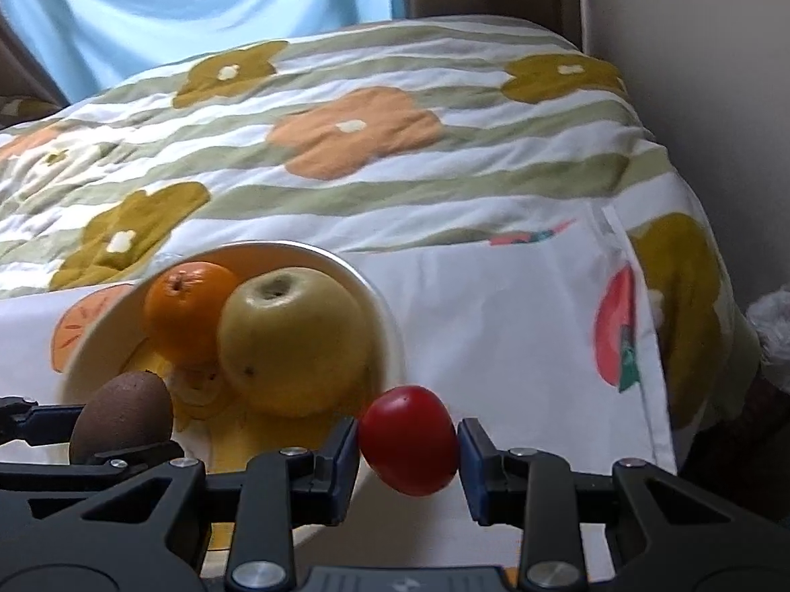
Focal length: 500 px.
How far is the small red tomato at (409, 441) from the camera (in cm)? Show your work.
Actual size: about 3.1 cm
Endpoints: (385, 392), (435, 493)
Apparent size = sqrt((435 - 385)^2 + (493 - 392)^2) = 113 px
Distance from the camera = focal length * actual size / apparent size = 500 * 3.1 / 113 = 13.7 cm
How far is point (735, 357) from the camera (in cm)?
52.3
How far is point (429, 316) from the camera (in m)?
0.288
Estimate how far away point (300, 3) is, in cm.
128.4
